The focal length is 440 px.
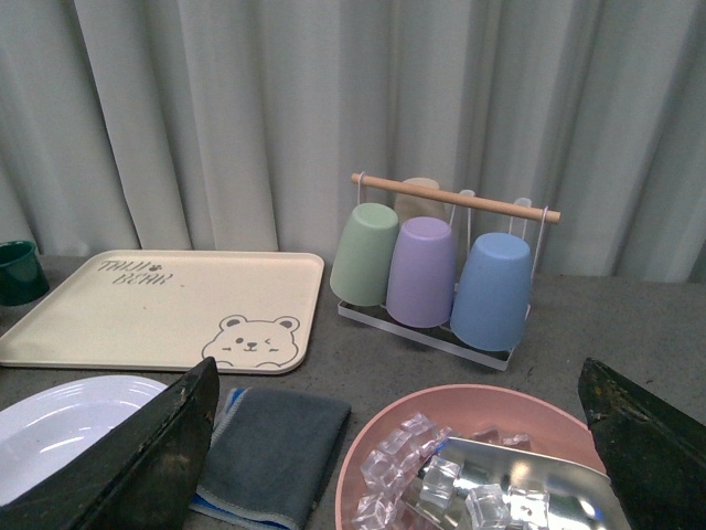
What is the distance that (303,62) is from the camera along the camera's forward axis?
567mm

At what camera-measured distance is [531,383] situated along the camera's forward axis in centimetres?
48.7

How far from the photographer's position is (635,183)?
621 millimetres

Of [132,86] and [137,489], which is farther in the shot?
[132,86]

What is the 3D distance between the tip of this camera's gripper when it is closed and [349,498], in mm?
228

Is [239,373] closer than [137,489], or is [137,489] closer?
[137,489]

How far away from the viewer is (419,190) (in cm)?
54.1

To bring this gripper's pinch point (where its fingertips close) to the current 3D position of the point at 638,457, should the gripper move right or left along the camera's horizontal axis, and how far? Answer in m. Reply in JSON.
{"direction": "right", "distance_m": 0.046}

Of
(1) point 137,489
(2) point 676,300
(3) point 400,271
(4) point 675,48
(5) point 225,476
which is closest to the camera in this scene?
(1) point 137,489

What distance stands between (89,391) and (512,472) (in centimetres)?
39.8

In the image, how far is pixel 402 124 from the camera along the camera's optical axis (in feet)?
2.067

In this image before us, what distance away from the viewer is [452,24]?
53.4 cm

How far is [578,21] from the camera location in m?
0.529

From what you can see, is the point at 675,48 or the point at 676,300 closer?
the point at 675,48

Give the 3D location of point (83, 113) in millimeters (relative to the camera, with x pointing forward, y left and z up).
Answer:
(608, 377, 220)

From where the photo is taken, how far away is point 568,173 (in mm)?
663

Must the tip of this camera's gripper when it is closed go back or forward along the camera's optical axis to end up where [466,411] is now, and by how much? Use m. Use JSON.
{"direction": "forward", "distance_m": 0.252}

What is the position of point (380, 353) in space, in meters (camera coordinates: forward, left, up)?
(0.531, -0.032, -0.101)

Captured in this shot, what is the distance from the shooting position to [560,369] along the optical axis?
1.661 ft

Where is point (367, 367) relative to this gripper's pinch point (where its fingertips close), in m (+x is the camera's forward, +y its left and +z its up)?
(0.412, -0.009, -0.090)

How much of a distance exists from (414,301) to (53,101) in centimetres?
55.7

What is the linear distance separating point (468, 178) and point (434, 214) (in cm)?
13.7

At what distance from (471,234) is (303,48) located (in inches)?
12.69

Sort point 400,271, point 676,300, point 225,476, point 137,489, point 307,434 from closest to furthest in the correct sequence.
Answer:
point 137,489 < point 225,476 < point 307,434 < point 400,271 < point 676,300

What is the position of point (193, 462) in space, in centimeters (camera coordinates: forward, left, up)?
(8.7, 3.2, -3.8)

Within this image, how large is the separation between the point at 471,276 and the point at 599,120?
35.6 centimetres

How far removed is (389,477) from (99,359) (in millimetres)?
395
